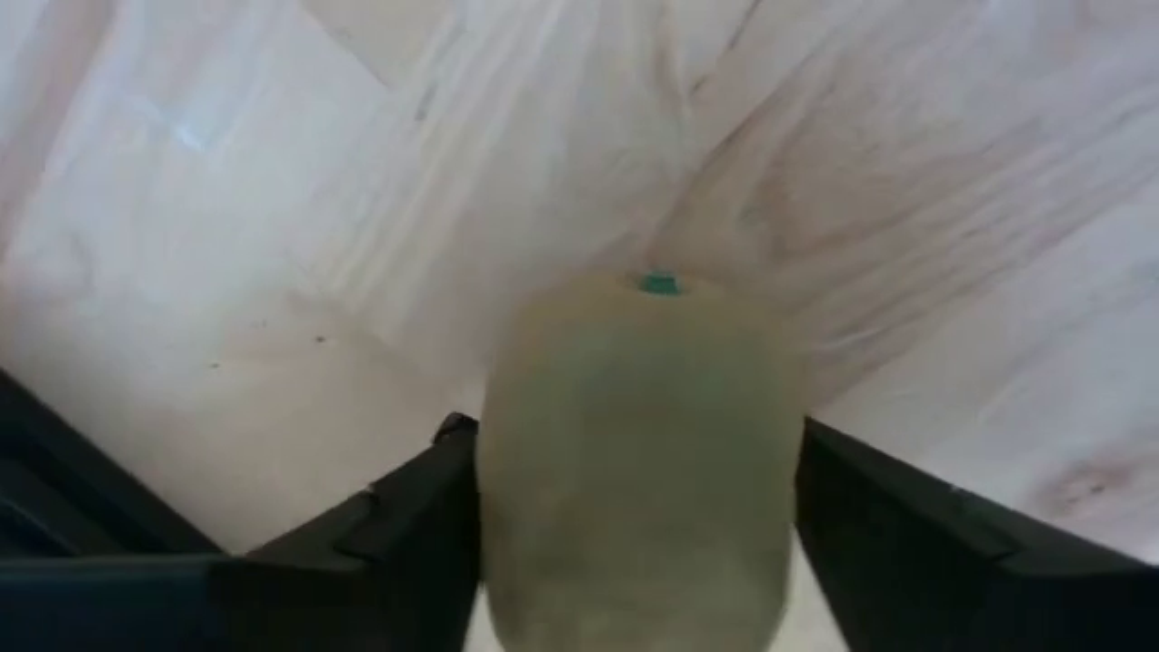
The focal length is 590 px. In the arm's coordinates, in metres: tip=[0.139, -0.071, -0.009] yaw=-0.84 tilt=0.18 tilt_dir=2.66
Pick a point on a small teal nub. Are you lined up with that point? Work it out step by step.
Small teal nub: pixel (660, 283)
Spot straight below the gripper: (638, 434)
Error right in the picture ≈ 0.003 m
Error up in the picture ≈ 0.035 m
Picture right, in the arm's axes = (cos(yaw), sin(yaw)) = (cos(-0.84), sin(-0.84)) = (0.667, -0.745)
Picture up, in the arm's axes = (-sin(yaw), cos(yaw)) = (0.745, 0.667)
Move = error right · picture right + error up · picture up = 0.003 · (0.667, -0.745) + 0.035 · (0.745, 0.667) = (0.028, 0.021) m
New position = tip + move = (0.139, -0.071) + (0.028, 0.021) = (0.167, -0.050) m
Length of the move = √(0.028² + 0.021²) = 0.035 m
Lined up (within 0.02 m)? 0.035 ≥ 0.02, so no
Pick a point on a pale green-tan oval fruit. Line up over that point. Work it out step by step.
Pale green-tan oval fruit: pixel (632, 451)
Spot straight below the gripper: (638, 434)
Error right in the picture ≈ 0.001 m
Error up in the picture ≈ 0.016 m (as if seen from straight overhead; perspective puts the point's pixel below the landing spot)
Picture right, in the arm's axes = (cos(yaw), sin(yaw)) = (cos(-0.84), sin(-0.84)) = (0.667, -0.745)
Picture up, in the arm's axes = (-sin(yaw), cos(yaw)) = (0.745, 0.667)
Move = error right · picture right + error up · picture up = 0.001 · (0.667, -0.745) + 0.016 · (0.745, 0.667) = (0.013, 0.010) m
New position = tip + move = (0.139, -0.071) + (0.013, 0.010) = (0.152, -0.061) m
Length of the move = √(0.013² + 0.010²) = 0.016 m
Lined up already (within 0.02 m)? 0.016 < 0.02, so yes
